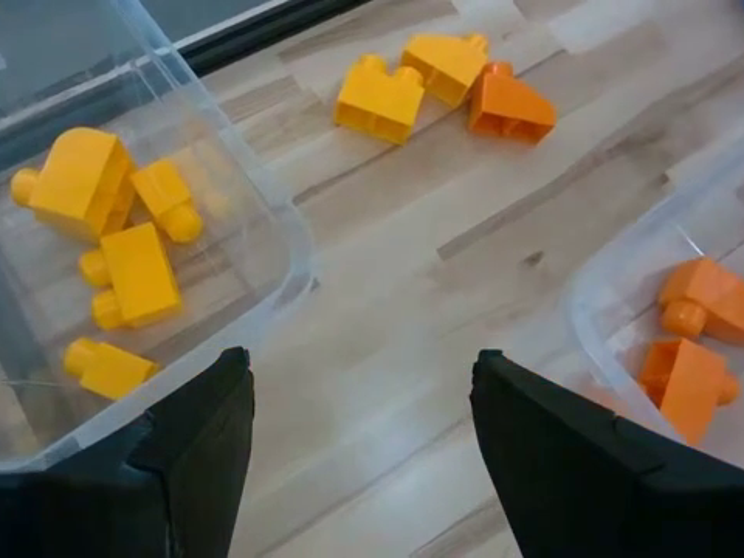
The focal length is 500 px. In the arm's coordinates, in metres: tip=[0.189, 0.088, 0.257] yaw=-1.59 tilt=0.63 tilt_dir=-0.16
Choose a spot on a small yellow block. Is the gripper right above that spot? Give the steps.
Small yellow block: at (378, 103)
Going straight down, the gripper lands at: (296, 408)
Error right in the picture ~ 0.061 m
Error up in the picture ~ 0.233 m
Picture right, in the arm's axes = (cos(yaw), sin(yaw)) = (cos(-1.59), sin(-1.59)) = (-0.019, -1.000)
Picture up, in the arm's axes = (-sin(yaw), cos(yaw)) = (1.000, -0.019)
Move = error right * picture right + error up * picture up = 0.061 * (-0.019, -1.000) + 0.233 * (1.000, -0.019) = (0.232, -0.065) m
New position = tip + move = (0.189, 0.088) + (0.232, -0.065) = (0.421, 0.023) m
Length of the move = sqrt(0.232**2 + (-0.065)**2) = 0.241 m
Lined up (within 0.02 m)? 0.241 >= 0.02, so no
